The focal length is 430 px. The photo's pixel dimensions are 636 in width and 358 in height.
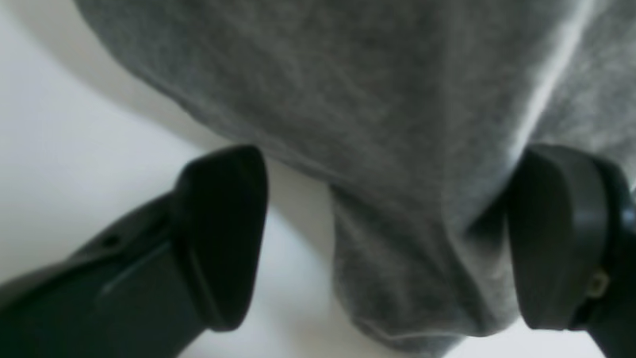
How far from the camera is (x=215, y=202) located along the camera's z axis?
0.292ft

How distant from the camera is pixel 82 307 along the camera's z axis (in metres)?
0.068

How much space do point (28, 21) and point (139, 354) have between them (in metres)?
0.250

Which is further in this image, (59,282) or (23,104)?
(23,104)

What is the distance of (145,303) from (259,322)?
9.9cm

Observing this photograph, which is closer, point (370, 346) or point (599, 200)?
point (599, 200)

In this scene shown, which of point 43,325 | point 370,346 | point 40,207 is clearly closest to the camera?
point 43,325

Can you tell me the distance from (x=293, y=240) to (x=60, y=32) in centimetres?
17.5

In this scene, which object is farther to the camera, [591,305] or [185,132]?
[185,132]

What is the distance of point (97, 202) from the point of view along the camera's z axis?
0.666 ft

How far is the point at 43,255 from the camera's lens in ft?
0.631

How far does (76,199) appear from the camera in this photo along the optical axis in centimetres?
20.4

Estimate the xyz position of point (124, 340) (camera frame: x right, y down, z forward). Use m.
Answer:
(-0.030, 0.026, 0.074)

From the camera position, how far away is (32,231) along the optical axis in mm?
198

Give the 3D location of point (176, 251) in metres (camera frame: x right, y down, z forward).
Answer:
(-0.024, 0.013, 0.082)

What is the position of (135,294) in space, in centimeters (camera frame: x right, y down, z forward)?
(-2.9, 1.9, 7.5)

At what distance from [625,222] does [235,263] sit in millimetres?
76

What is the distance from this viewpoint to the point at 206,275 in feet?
0.279

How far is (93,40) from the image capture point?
253 millimetres

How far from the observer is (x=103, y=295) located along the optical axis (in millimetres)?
71

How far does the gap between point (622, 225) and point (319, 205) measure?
0.137 metres

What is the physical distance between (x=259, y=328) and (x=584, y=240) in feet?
0.432

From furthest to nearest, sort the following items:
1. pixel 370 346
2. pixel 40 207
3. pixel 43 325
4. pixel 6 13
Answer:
pixel 6 13 > pixel 40 207 > pixel 370 346 > pixel 43 325
